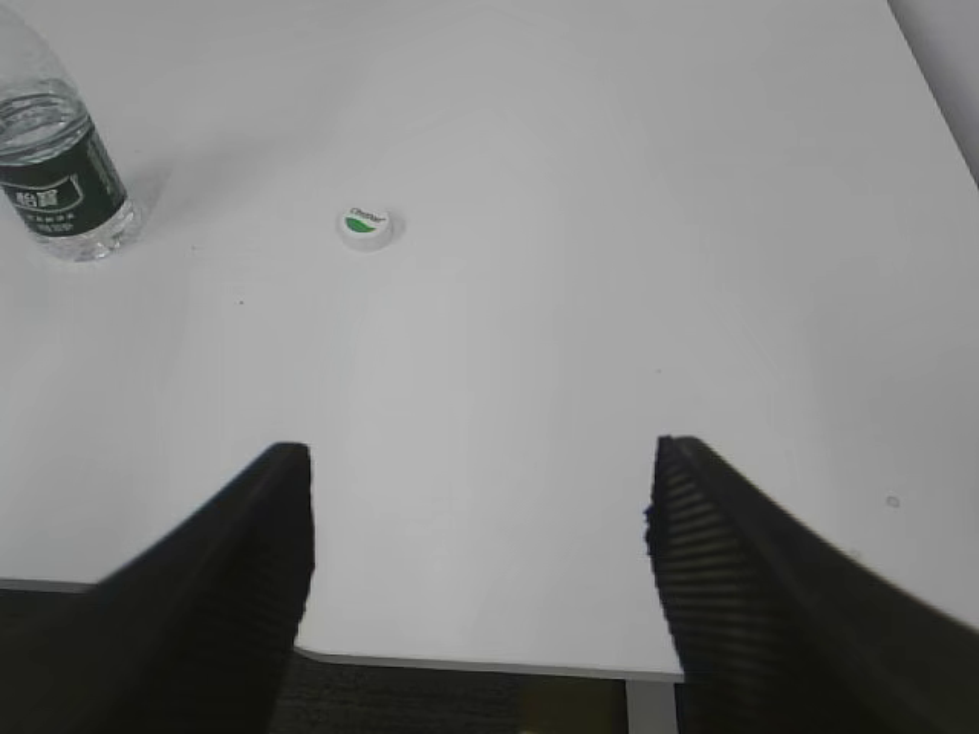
Prompt: Is the width of the white cap above 79mm?
[A] Yes
[B] No
Response: B

Prompt: Who's closer to the camera, the white cap or the bottle?
[A] the white cap
[B] the bottle
Response: B

